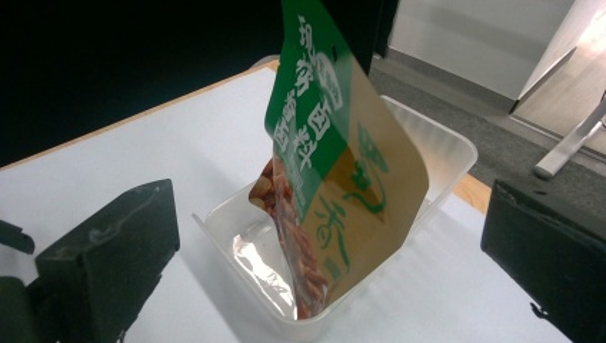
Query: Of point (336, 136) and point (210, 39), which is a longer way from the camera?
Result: Point (210, 39)
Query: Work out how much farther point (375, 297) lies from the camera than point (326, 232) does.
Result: 9cm
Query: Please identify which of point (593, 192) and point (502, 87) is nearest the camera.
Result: Point (593, 192)
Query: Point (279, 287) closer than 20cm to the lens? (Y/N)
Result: N
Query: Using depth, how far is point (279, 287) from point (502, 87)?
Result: 162cm
